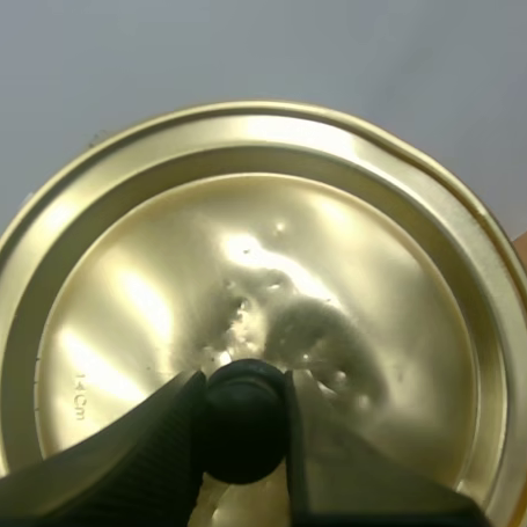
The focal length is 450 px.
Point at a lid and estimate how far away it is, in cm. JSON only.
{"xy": [280, 234], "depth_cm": 14.0}
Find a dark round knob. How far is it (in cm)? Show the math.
Pixel: (244, 417)
Opposite edges: (244, 359), (244, 483)
Size in pixels = 483 - 359 = 124 px
True size ≈ 3.1 cm
Depth = focal length × true size / size in pixels = 450 × 3.1 / 124 = 11.2 cm
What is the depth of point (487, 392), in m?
0.136
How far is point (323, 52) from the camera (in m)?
0.320
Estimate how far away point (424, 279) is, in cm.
14.0
